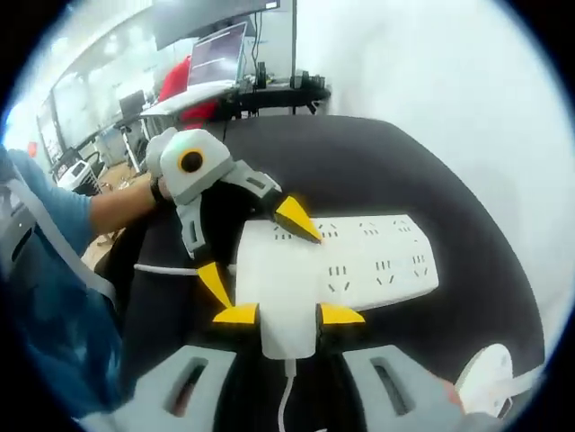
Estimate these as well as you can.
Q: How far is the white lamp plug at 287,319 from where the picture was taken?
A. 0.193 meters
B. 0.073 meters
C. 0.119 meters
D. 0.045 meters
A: C
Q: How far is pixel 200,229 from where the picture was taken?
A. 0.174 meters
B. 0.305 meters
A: A
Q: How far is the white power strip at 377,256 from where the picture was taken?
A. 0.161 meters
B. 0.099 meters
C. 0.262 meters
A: A
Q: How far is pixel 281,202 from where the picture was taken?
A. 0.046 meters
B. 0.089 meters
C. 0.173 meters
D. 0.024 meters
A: C
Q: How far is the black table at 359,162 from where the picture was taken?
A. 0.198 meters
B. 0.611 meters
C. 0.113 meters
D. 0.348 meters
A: D
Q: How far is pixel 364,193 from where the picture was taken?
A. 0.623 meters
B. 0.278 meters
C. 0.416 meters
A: B
